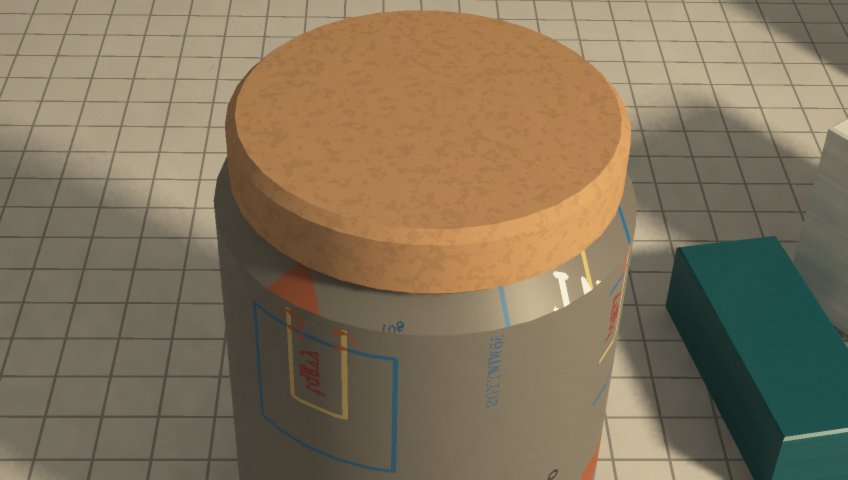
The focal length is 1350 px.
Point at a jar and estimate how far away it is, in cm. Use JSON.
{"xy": [423, 252], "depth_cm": 23.1}
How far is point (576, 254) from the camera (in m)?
0.246
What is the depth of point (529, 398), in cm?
25.7
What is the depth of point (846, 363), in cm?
34.4
